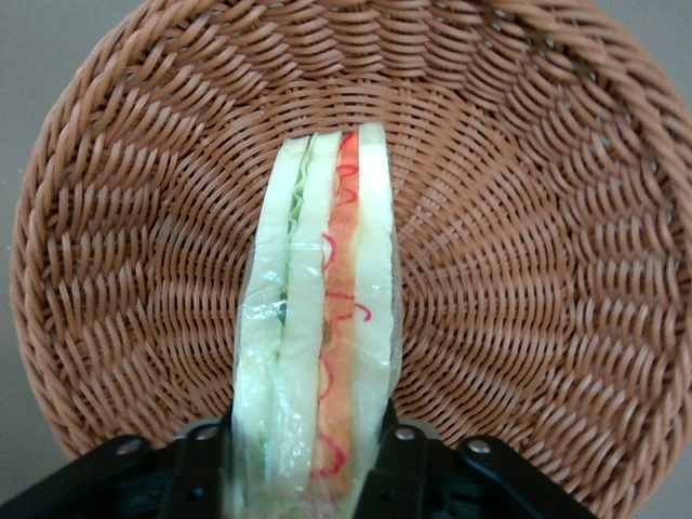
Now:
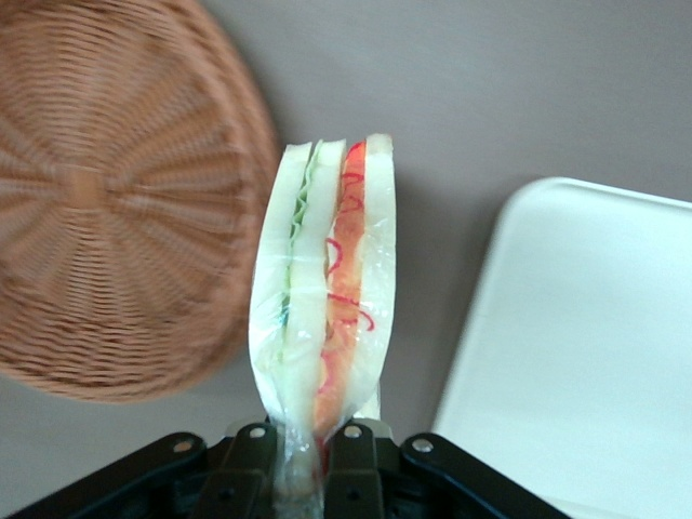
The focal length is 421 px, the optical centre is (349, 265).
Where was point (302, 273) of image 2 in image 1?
moved
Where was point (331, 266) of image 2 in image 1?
moved
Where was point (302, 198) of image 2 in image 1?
moved
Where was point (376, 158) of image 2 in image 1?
moved
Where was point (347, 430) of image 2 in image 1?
on the gripper
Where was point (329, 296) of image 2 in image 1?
moved
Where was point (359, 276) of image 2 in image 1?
moved
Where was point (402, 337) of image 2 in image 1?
out of view
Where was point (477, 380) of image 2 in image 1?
out of view
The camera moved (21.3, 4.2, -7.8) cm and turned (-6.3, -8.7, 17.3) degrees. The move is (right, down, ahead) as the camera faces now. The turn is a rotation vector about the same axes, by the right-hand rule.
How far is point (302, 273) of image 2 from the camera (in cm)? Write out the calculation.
Match in image 1: it moved, so can't triangulate
Depth ≈ 13.5 cm
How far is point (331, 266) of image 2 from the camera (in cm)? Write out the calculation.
Match in image 1: it moved, so can't triangulate
Depth ≈ 13.6 cm
